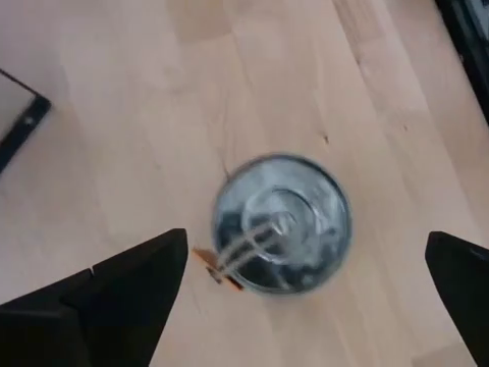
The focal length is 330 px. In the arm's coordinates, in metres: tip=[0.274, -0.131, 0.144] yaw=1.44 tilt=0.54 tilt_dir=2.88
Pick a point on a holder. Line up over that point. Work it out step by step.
Holder: at (282, 224)
Spot straight below the gripper: (284, 246)
Error right in the image ≈ -0.001 m
Error up in the image ≈ 0.011 m
Image right, in the arm's axes = (cos(yaw), sin(yaw)) = (cos(1.44), sin(1.44)) = (0.130, 0.991)
Image up, in the arm's axes = (-sin(yaw), cos(yaw)) = (-0.991, 0.130)
Move = error right · image right + error up · image up = -0.001 · (0.130, 0.991) + 0.011 · (-0.991, 0.130) = (-0.011, 0.000) m
New position = tip + move = (0.274, -0.131) + (-0.011, 0.000) = (0.263, -0.131) m
Distance to move = √((-0.011)² + 0.000²) = 0.011 m
Lined up before the move (within 0.02 m)? 0.011 < 0.02, so yes
